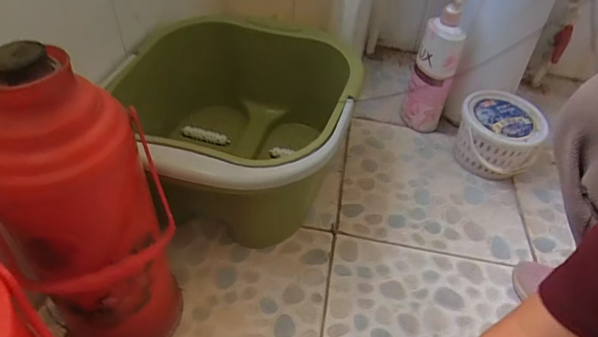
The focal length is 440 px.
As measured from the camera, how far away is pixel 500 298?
61.4 centimetres

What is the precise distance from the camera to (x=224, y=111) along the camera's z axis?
33.22 inches

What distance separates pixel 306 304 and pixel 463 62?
490 mm

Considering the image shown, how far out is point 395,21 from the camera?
3.334 feet

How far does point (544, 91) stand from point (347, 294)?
0.73 m

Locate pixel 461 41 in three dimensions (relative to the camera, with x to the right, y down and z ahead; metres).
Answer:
(0.269, -0.211, 0.737)

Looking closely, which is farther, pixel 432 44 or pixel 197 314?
pixel 432 44

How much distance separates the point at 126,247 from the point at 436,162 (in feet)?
1.91

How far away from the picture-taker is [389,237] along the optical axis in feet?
2.20

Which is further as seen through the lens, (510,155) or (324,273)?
(510,155)

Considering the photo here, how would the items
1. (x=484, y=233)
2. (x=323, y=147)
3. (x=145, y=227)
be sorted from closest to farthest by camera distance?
(x=145, y=227), (x=323, y=147), (x=484, y=233)

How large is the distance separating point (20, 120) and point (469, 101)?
67.9cm

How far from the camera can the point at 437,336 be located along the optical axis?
22.14 inches

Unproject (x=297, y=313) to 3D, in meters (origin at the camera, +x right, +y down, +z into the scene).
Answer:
(-0.002, 0.186, 0.568)

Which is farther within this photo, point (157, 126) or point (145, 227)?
point (157, 126)

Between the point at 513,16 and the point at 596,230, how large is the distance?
1.765 feet

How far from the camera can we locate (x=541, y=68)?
96.9 centimetres

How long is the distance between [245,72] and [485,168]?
1.751ft

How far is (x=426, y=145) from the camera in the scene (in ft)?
2.76

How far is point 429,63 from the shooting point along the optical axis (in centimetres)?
77.9

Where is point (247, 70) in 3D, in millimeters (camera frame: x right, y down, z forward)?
(-114, -214, 973)

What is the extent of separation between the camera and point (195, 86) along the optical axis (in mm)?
1025

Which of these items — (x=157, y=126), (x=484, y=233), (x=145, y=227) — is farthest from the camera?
(x=157, y=126)
